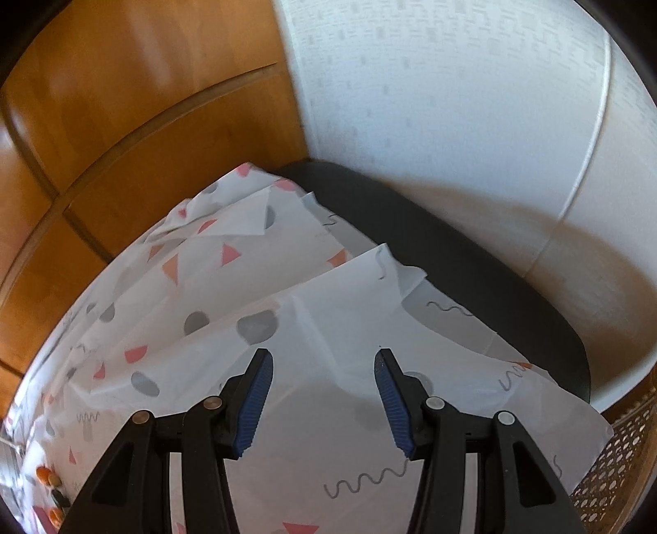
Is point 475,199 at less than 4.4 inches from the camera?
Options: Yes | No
No

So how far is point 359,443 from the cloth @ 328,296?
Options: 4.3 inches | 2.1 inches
4.3 inches

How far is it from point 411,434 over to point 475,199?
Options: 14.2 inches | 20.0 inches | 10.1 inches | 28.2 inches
10.1 inches

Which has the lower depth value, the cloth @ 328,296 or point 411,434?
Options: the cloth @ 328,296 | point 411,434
point 411,434

